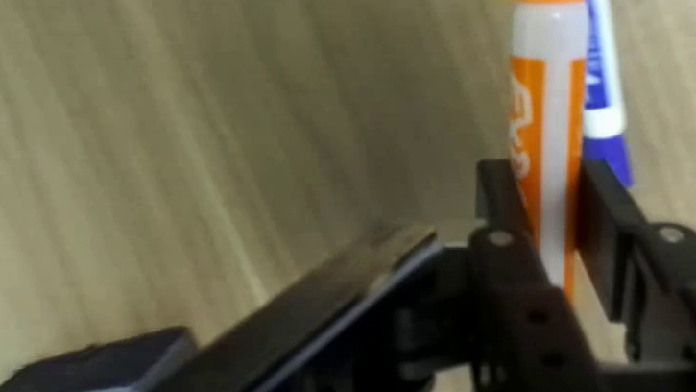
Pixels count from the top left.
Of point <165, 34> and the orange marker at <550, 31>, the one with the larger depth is point <165, 34>.
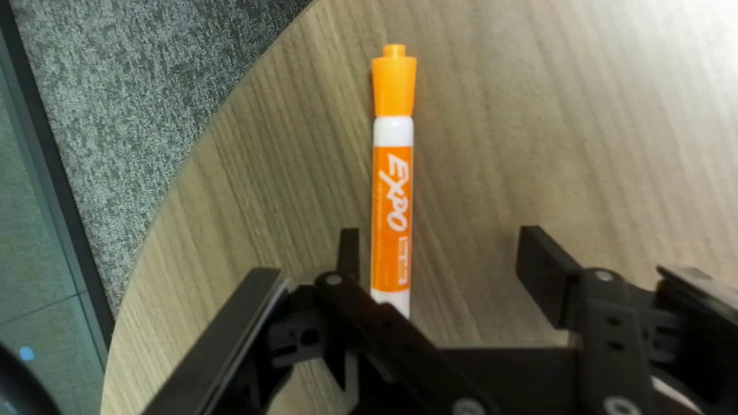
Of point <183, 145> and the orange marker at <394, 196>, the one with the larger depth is point <183, 145>.
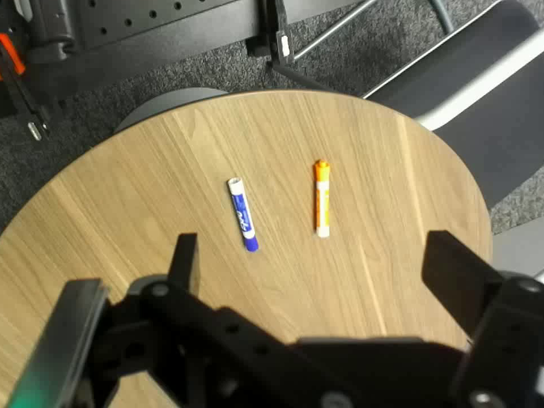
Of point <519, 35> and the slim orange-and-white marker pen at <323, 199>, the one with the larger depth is point <519, 35>.
